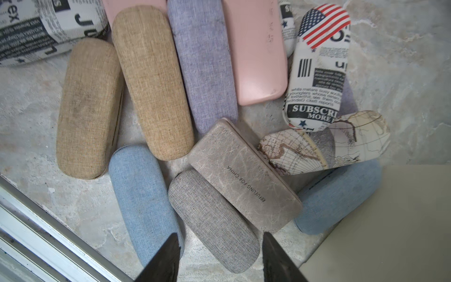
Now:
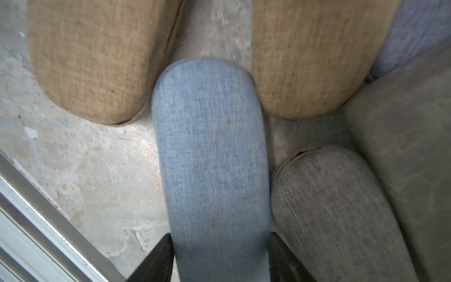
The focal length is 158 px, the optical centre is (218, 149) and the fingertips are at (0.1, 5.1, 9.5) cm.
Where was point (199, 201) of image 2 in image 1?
[131, 204]
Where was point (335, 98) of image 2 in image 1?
[183, 150]
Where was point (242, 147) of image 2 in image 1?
[147, 178]
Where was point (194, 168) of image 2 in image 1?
[127, 191]
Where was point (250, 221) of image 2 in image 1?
[159, 209]
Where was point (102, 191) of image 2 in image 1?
[90, 212]
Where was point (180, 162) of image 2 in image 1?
[121, 190]
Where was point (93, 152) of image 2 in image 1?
[84, 193]
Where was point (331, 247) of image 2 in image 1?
[192, 210]
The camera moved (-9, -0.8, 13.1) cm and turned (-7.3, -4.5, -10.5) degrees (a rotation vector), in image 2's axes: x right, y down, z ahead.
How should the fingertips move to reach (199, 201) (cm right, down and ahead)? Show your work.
Same point in image 1: (131, 204)
Lens distortion: small
Corrected for the turn = (131, 204) rotated by (7.3, 4.5, 10.5) degrees = (143, 166)
Parallax in x = 143 - 199 = -56 px
Pixels from centre = 143 - 218 = -75 px
Depth = (focal length · move right - pixels from centre · move ahead) / parallax = (158 · (-9) - (-75) · 13.1) / (-56) = (-1422 - (-982.5)) / (-56) = -439.5 / (-56) = 7.8 cm
Right of the camera ≈ -1.0 cm
Down from the camera ≈ 2.4 cm
Offset = (right, down, depth) - fingertips = (-1.0, 2.4, 7.8) - (0.1, 5.1, 9.5) = (-1.1, -2.7, -1.7) cm
Between the fingers? no
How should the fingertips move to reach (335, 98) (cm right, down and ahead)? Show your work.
Same point in image 1: (183, 150)
Lens distortion: small
Corrected for the turn = (183, 150) rotated by (7.3, 4.5, 10.5) degrees = (198, 125)
Parallax in x = 198 - 335 = -137 px
Pixels from centre = 198 - 218 = -20 px
Depth = (focal length · move right - pixels from centre · move ahead) / parallax = (158 · (-9) - (-20) · 13.1) / (-137) = (-1422 - (-262)) / (-137) = -1160 / (-137) = 8.5 cm
Right of the camera ≈ 6.3 cm
Down from the camera ≈ -2.5 cm
Offset = (right, down, depth) - fingertips = (6.3, -2.5, 8.5) - (0.1, 5.1, 9.5) = (6.2, -7.6, -1.0) cm
Between the fingers? no
